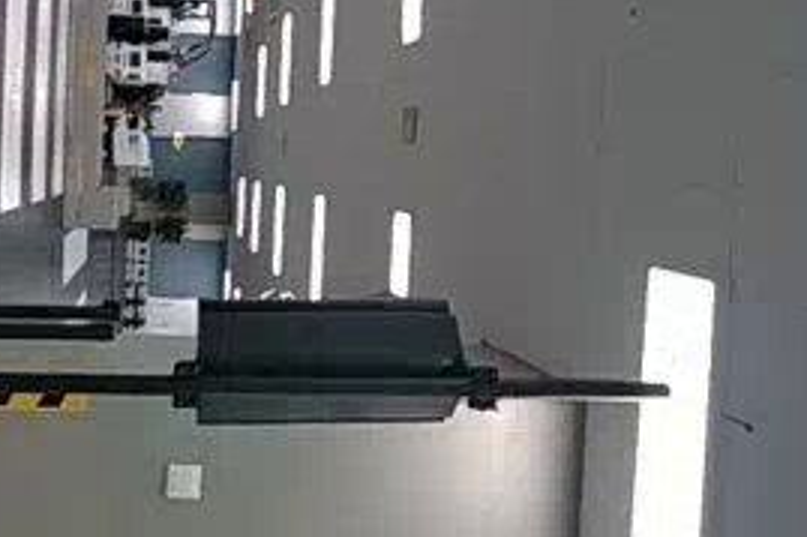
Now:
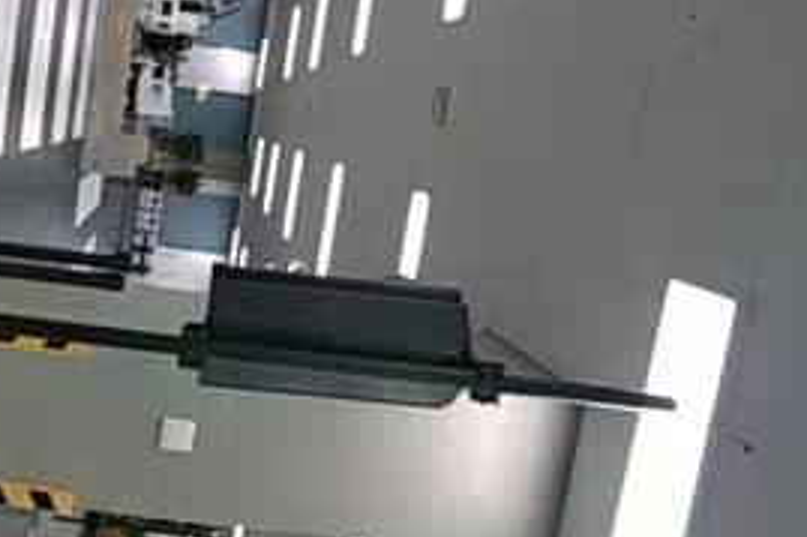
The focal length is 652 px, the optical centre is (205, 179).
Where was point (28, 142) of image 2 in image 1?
[7, 203]
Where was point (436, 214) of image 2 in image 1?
[419, 232]
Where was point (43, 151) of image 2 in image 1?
[24, 211]
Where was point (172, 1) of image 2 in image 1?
[139, 52]
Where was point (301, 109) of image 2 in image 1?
[277, 144]
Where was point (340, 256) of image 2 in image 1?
[330, 285]
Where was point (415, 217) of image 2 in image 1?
[399, 238]
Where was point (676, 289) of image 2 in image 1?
[656, 278]
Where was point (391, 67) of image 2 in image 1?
[358, 93]
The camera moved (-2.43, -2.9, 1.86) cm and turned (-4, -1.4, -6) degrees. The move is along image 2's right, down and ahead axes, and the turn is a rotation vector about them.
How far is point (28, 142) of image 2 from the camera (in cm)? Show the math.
In image 1: (7, 203)
Lens distortion: small
Corrected for the turn = (7, 203) rotated by (4, 1.4, 6) degrees = (25, 138)
Parallax in y = 138 - 142 = -4 px, too small to triangulate
Depth: about 410.7 cm
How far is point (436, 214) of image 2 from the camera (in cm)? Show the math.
In image 1: (419, 232)
Lens distortion: small
Corrected for the turn = (419, 232) rotated by (4, 1.4, 6) degrees = (431, 210)
Parallax in x = 431 - 436 = -5 px, too small to triangulate
Depth: about 409.0 cm
